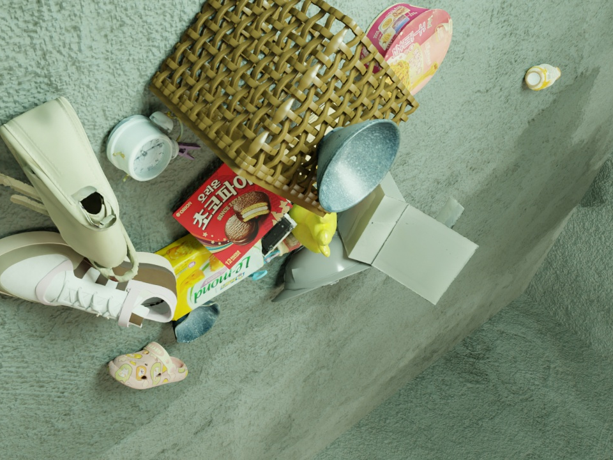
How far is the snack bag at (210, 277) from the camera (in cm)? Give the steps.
Edges: (173, 318), (260, 243)
Physical size parallel to the image plane ≈ 21.5 cm
Size in pixels = √((260 - 173)² + (318 - 243)²) = 115 px
Focal length ≈ 590 px
Distance = focal length · physical size / size in pixels = 590 · 21.5 / 115 = 110.3 cm
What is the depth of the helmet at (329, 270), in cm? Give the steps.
Edges: (273, 301), (368, 264)
Physical size parallel to the image plane ≈ 23.3 cm
Size in pixels = √((368 - 273)² + (301 - 264)²) = 102 px
Distance = focal length · physical size / size in pixels = 590 · 23.3 / 102 = 134.8 cm
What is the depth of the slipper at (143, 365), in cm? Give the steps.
Edges: (110, 374), (178, 358)
Physical size parallel to the image plane ≈ 14.3 cm
Size in pixels = √((178 - 110)² + (374 - 358)²) = 70 px
Distance = focal length · physical size / size in pixels = 590 · 14.3 / 70 = 120.5 cm
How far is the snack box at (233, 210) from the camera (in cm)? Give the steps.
Edges: (220, 261), (284, 197)
Physical size parallel to the image plane ≈ 15.3 cm
Size in pixels = √((284 - 220)² + (261 - 197)²) = 91 px
Distance = focal length · physical size / size in pixels = 590 · 15.3 / 91 = 99.2 cm
